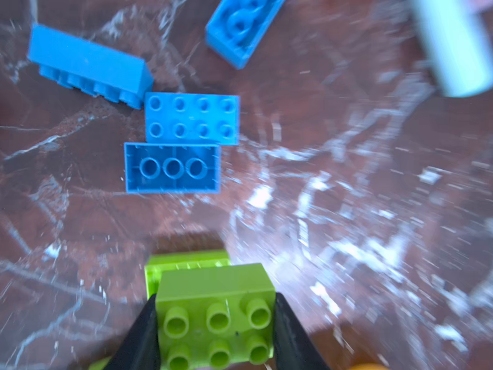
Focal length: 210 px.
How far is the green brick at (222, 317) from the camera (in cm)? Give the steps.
Physical size ~ 4.1 cm
Opposite edges: (158, 323), (272, 314)
Size in pixels = sqrt((272 - 158)**2 + (323 - 314)**2) = 114 px
Distance from the camera = focal length * physical size / size in pixels = 210 * 4.1 / 114 = 7.6 cm
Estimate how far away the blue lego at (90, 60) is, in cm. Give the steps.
Physical size ~ 2.8 cm
Opposite edges: (81, 90), (96, 44)
Size in pixels = sqrt((96 - 81)**2 + (90 - 44)**2) = 48 px
Distance from the camera = focal length * physical size / size in pixels = 210 * 2.8 / 48 = 12.2 cm
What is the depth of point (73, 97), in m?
0.155
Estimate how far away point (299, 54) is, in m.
0.167
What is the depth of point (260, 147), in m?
0.173
